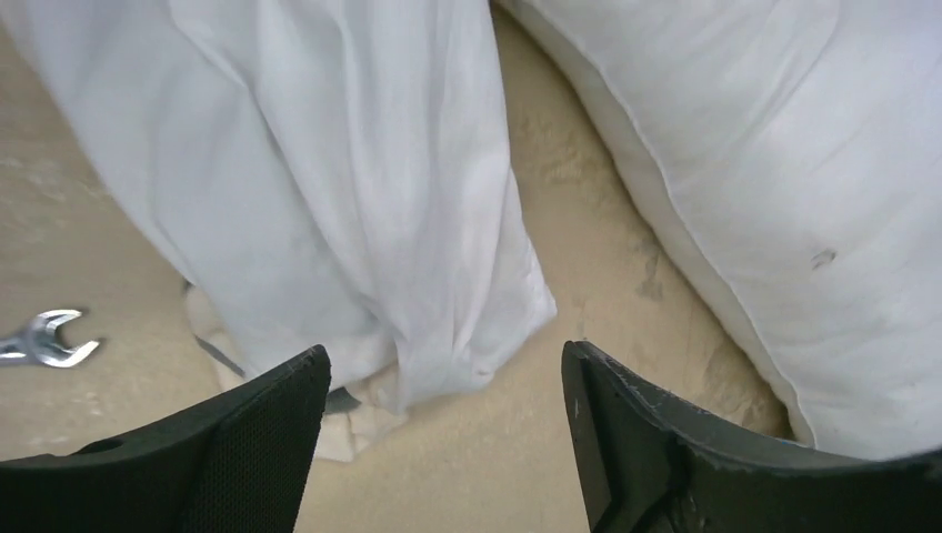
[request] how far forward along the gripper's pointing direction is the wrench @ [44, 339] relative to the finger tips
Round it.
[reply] Close to 3 in.
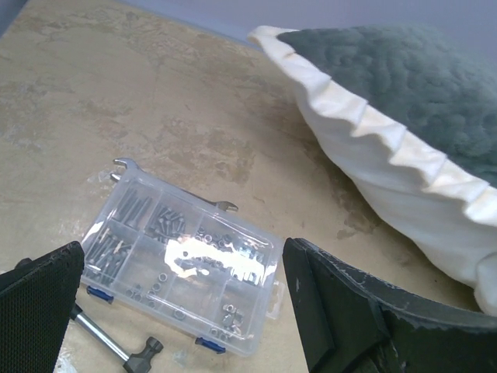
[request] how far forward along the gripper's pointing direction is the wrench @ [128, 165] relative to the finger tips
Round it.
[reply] Close to 9 in.
